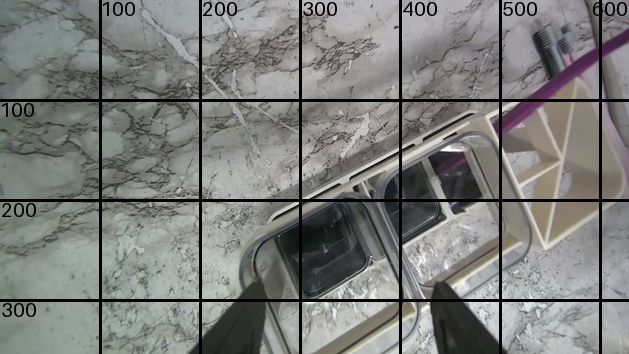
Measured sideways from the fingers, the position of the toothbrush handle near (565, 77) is 12.9 cm right.
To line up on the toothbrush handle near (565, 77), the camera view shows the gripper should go up.
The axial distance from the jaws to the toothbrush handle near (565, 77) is 8.9 cm.
